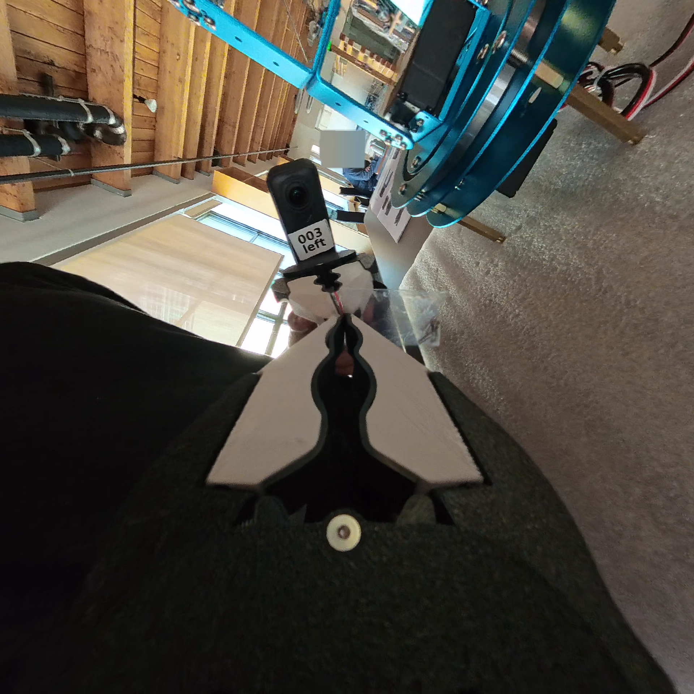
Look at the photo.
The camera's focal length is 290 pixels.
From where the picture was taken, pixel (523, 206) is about 17.7 centimeters away.
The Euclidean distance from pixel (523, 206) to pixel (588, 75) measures 6.3 centimeters.
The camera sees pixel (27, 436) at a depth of 16.9 centimeters.
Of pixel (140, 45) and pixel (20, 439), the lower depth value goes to pixel (20, 439).
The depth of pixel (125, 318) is 29.1 centimeters.
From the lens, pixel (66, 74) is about 241.8 centimeters away.
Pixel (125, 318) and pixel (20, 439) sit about 15.2 centimeters from each other.
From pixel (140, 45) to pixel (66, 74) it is 112.8 centimeters.
